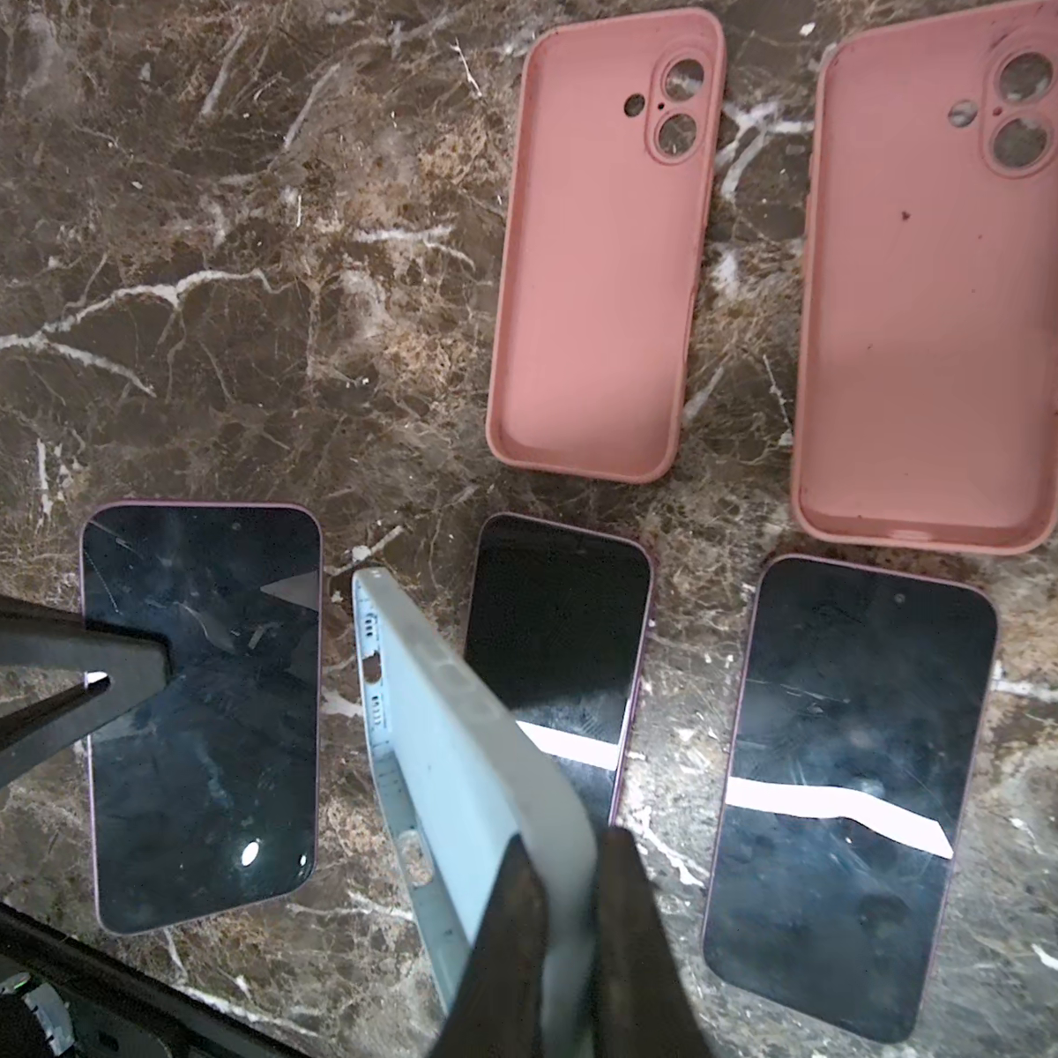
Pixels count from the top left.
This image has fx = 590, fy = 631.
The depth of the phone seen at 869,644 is 19.0 cm.
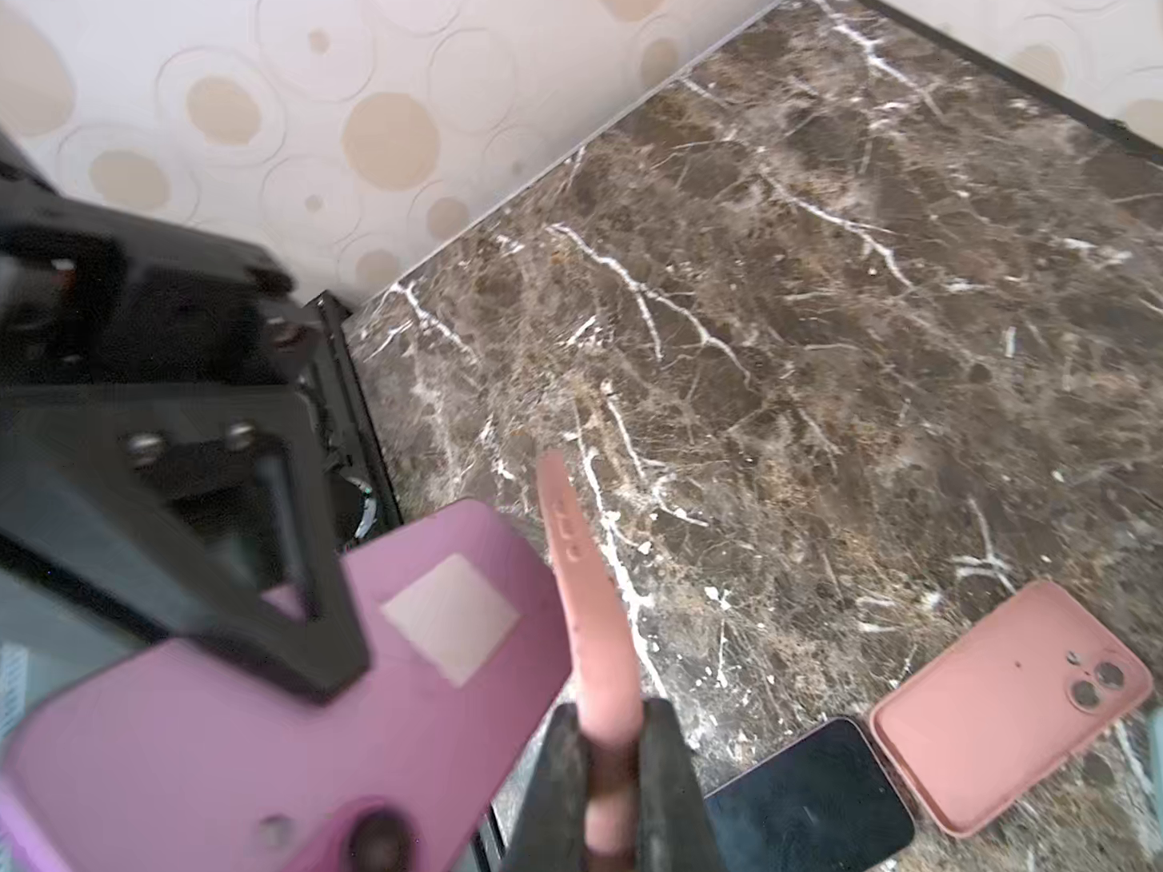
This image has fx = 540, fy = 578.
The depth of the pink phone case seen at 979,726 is 33.1 cm.
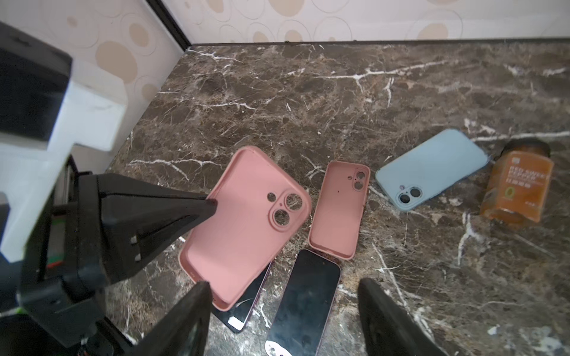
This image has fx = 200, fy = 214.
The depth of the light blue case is 31.2 cm.
